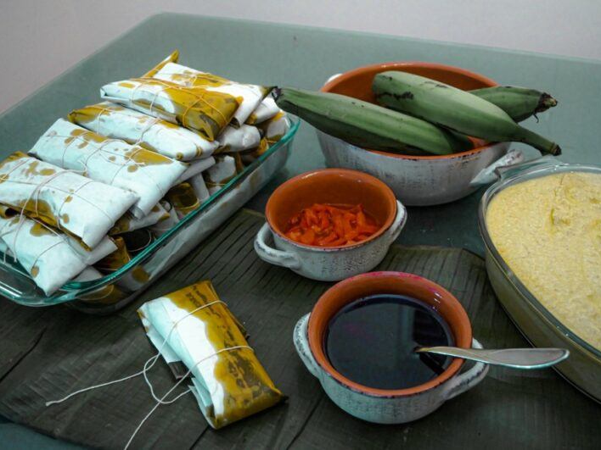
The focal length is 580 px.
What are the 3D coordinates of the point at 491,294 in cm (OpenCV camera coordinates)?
(23, 8, 68)

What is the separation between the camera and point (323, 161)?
0.93 metres

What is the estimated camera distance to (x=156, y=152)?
74 centimetres

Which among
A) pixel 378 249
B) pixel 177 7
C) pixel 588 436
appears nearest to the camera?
pixel 588 436

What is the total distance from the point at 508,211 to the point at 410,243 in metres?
0.14

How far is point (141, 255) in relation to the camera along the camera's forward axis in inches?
26.7

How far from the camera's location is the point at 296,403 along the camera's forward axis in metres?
0.59

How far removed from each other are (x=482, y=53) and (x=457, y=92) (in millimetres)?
391

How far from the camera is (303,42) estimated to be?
1.21 m

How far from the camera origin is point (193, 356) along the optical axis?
606mm

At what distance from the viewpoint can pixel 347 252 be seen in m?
0.66

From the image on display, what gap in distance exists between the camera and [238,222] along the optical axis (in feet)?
2.70

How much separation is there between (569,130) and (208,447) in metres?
0.73

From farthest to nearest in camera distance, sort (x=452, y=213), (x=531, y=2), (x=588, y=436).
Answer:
(x=531, y=2), (x=452, y=213), (x=588, y=436)

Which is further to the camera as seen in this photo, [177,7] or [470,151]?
[177,7]

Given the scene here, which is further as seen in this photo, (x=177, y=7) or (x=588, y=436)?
(x=177, y=7)

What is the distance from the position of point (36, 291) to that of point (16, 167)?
0.18 m

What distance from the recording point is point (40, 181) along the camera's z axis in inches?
27.7

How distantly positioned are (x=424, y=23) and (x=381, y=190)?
1.34m

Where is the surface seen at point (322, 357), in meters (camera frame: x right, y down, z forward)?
(0.02, 0.12, 0.54)

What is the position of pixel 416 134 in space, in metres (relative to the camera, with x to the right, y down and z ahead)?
(0.15, -0.12, 0.76)

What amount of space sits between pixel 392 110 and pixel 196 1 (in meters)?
1.57

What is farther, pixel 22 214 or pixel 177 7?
pixel 177 7
